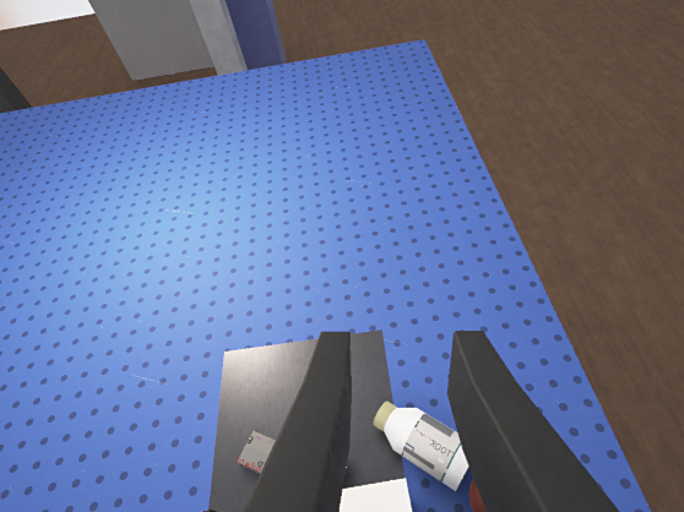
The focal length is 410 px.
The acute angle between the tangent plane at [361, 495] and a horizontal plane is 0°.
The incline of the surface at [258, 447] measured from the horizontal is 0°.
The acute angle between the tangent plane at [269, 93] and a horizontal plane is 0°.
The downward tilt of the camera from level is 49°.
